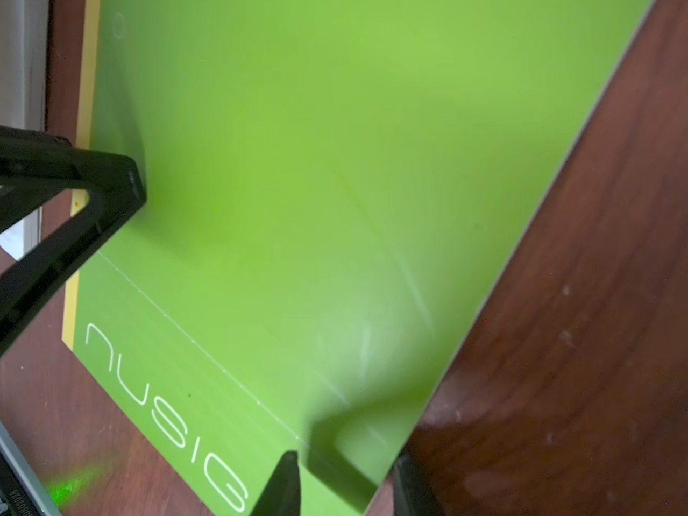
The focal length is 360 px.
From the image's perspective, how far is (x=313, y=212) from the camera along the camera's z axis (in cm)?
9.1

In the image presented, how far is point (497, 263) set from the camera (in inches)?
2.87

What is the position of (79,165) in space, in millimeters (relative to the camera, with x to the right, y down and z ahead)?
(-78, -25, 110)

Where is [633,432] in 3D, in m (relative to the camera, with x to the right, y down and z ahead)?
(0.055, 0.031, 0.066)

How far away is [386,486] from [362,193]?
0.073 meters

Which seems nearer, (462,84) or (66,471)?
(462,84)

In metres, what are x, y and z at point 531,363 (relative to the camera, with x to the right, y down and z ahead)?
(0.039, 0.020, 0.073)

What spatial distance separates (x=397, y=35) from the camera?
0.075 m

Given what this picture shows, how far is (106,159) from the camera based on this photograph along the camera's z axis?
11.5 centimetres

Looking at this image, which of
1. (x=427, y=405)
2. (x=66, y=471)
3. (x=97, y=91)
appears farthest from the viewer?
(x=66, y=471)

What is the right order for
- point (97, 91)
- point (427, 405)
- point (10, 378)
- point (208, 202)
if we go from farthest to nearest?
point (10, 378)
point (97, 91)
point (208, 202)
point (427, 405)

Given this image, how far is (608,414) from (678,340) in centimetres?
1.8

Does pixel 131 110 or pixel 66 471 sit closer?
pixel 131 110

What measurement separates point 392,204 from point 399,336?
1.15 inches

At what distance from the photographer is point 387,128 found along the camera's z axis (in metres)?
0.079

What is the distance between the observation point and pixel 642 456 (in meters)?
0.066

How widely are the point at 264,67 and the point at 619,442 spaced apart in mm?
110

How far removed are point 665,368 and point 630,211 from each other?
2.7 cm

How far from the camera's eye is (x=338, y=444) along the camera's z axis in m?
0.101

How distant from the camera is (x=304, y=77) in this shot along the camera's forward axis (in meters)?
0.087

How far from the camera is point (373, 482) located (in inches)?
3.82

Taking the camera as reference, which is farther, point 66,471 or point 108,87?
point 66,471

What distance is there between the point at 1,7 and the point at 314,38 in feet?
0.538
